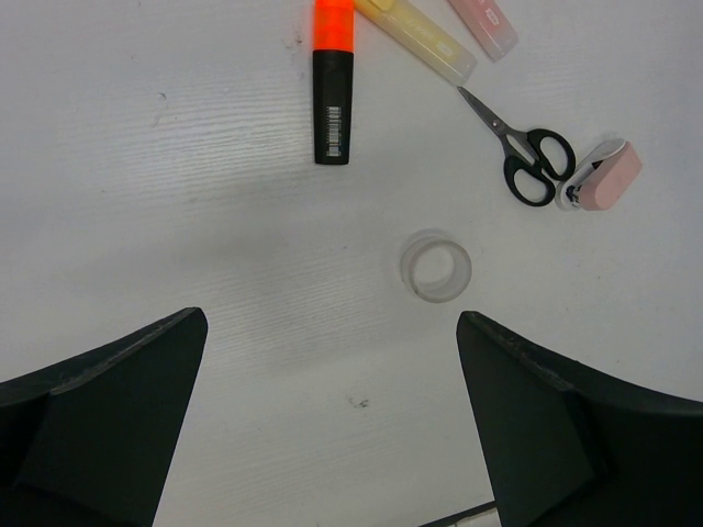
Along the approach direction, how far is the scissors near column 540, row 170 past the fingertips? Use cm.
19.4 centimeters
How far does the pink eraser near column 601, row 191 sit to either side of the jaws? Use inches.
right: 7.5 inches
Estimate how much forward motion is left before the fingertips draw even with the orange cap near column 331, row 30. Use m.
0.211 meters
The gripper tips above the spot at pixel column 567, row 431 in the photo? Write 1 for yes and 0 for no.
1
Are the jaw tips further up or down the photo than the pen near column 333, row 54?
down
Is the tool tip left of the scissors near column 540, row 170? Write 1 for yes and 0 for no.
1
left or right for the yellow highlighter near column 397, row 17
right
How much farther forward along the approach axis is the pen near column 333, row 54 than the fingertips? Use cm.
20.1 centimeters
